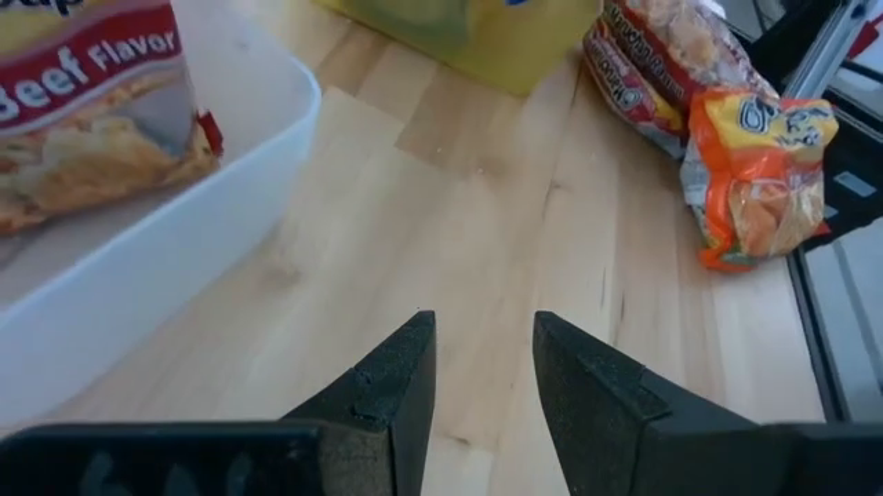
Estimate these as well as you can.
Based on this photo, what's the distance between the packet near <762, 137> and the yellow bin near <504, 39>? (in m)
0.155 m

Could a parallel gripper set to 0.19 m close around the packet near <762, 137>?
yes

